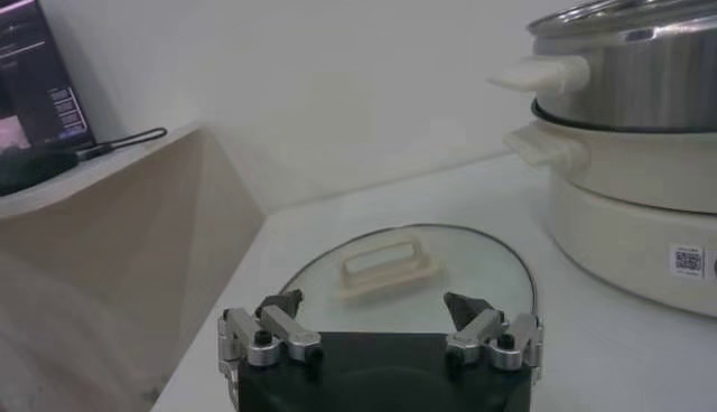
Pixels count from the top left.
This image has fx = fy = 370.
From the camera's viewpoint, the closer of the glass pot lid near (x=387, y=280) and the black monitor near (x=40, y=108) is the glass pot lid.
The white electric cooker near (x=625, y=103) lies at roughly 0.238 m from the camera.
